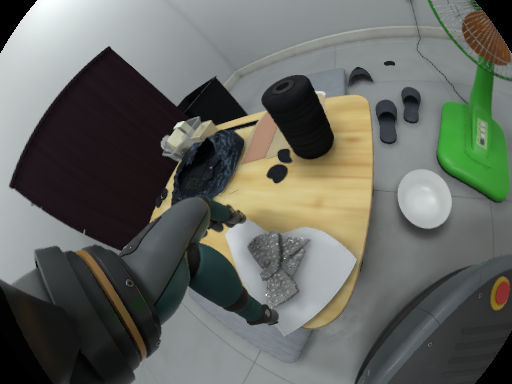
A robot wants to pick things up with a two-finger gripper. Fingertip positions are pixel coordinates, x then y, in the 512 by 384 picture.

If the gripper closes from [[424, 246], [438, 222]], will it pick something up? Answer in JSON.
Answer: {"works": false, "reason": "finger_hits_object"}

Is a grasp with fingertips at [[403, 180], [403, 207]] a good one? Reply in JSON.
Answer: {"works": false, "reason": "too_narrow"}

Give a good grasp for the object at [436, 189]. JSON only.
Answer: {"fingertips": [[390, 191], [417, 196]]}

